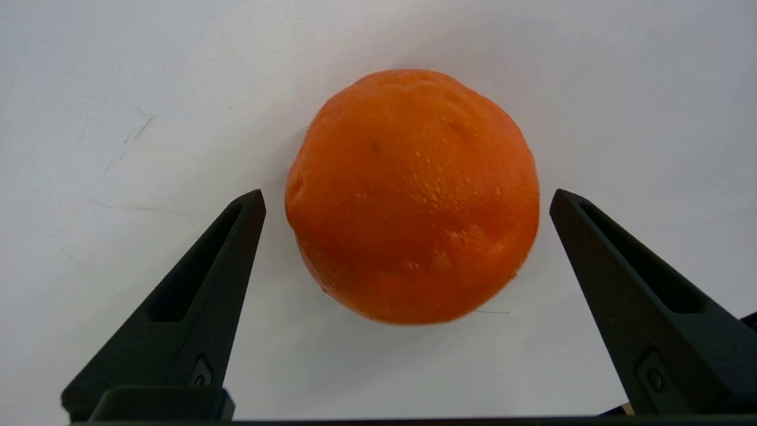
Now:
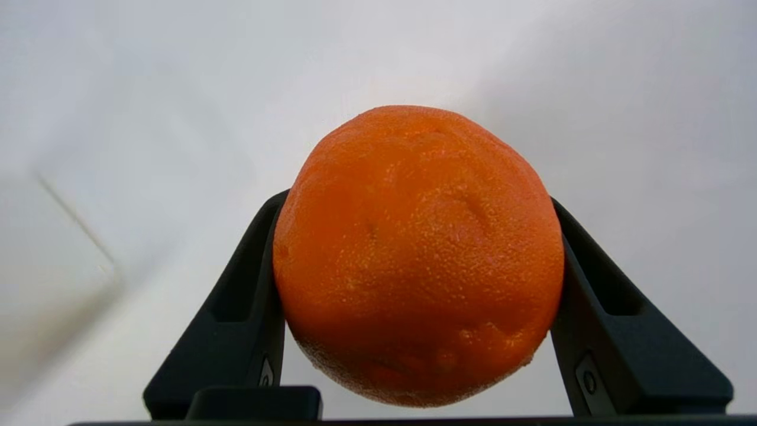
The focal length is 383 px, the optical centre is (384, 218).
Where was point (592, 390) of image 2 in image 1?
on the gripper
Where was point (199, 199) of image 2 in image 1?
out of view
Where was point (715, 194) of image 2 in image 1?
out of view
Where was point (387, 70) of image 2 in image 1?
out of view
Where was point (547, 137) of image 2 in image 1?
out of view
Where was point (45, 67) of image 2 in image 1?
out of view
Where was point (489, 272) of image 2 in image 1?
on the gripper
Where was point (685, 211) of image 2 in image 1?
out of view
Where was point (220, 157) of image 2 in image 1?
out of view
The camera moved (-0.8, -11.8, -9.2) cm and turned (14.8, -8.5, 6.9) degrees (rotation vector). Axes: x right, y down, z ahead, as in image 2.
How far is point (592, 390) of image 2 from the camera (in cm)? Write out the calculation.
Same point in image 1: it moves with the camera, so can't triangulate
Depth ≈ 7.7 cm
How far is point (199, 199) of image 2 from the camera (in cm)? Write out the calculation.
Same point in image 1: out of view, so can't triangulate
Depth ≈ 23.2 cm
